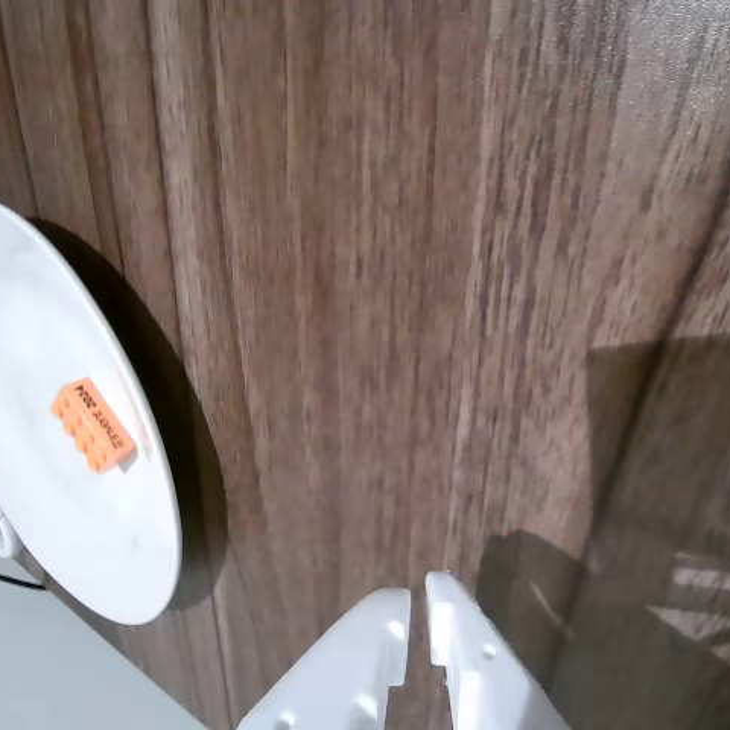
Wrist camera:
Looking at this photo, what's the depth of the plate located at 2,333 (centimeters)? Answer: 28.2 cm.
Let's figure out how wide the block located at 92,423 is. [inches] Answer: 0.9 in.
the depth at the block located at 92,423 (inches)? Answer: 9.0 in.
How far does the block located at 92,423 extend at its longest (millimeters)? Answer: 43 mm.
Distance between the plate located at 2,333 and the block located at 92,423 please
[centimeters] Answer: 10.3 cm.
